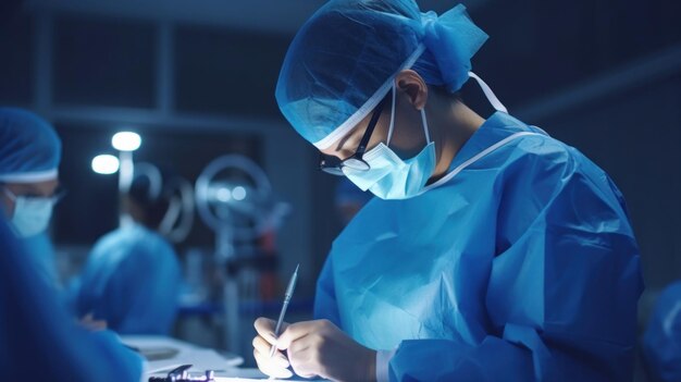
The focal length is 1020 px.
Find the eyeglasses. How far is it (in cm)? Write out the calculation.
Pixel: (358, 153)
Edges: (332, 174), (384, 99)
Apparent size = √((384 - 332)² + (174 - 99)²) = 91 px
Physical size ≈ 11.8 cm
Distance from the camera = focal length · physical size / apparent size = 1020 · 11.8 / 91 = 132.3 cm
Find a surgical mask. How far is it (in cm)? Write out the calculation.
Pixel: (395, 168)
Edges: (361, 188), (434, 143)
Apparent size = √((434 - 361)² + (188 - 143)²) = 86 px
Physical size ≈ 11.0 cm
Distance from the camera = focal length · physical size / apparent size = 1020 · 11.0 / 86 = 130.5 cm
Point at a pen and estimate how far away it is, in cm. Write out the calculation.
Pixel: (284, 307)
Edges: (270, 357), (297, 265)
Apparent size = √((297 - 270)² + (357 - 265)²) = 96 px
Physical size ≈ 12.2 cm
Distance from the camera = focal length · physical size / apparent size = 1020 · 12.2 / 96 = 129.6 cm
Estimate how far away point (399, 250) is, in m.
1.33
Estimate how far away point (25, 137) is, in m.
1.60
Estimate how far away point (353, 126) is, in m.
1.28
